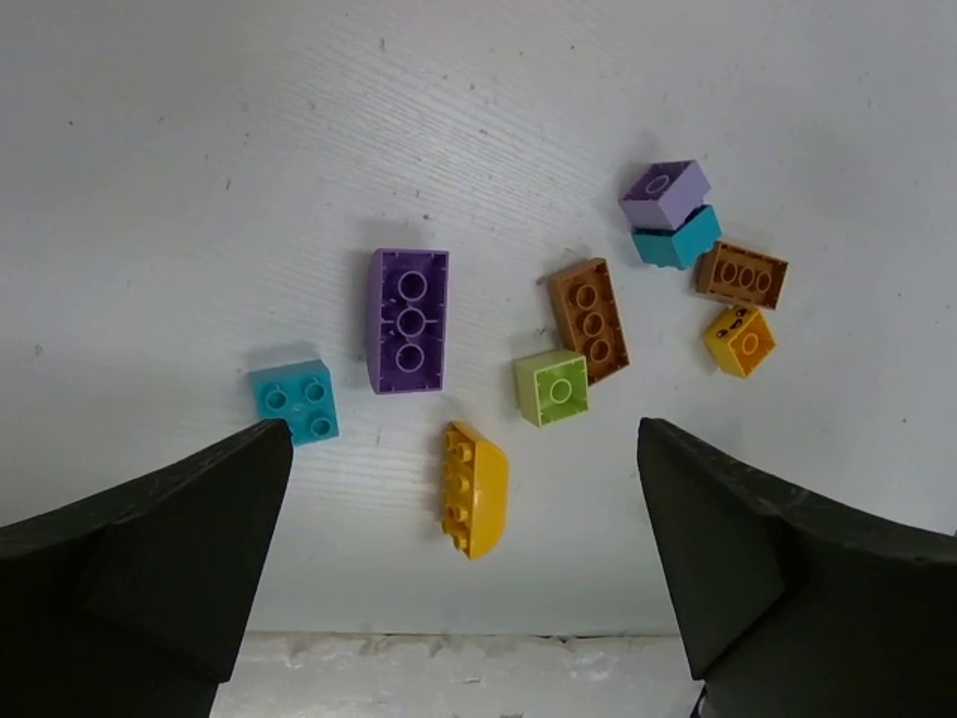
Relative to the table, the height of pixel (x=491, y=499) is 30 millimetres.
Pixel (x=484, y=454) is 30 millimetres above the table.
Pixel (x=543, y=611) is 0 millimetres above the table.
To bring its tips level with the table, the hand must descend 135 millimetres.
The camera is 264 millimetres above the table.
